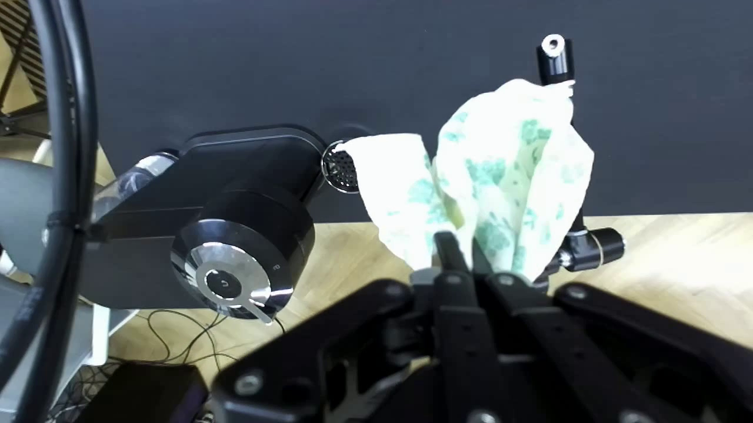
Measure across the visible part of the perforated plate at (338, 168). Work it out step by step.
Actual size ≈ 8.2 cm
Edge pixels: (330, 145), (346, 193)
Size in pixels = √((346 - 330)² + (193 - 145)²) = 51 px
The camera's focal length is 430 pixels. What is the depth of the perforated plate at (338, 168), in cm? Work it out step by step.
Depth = focal length × actual size / size in pixels = 430 × 8.2 / 51 = 69.1 cm
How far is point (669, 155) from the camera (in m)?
0.634
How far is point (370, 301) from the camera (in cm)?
11.5
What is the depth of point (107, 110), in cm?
72.7
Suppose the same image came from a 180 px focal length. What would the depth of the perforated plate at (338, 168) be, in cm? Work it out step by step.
Depth = focal length × actual size / size in pixels = 180 × 8.2 / 51 = 28.9 cm
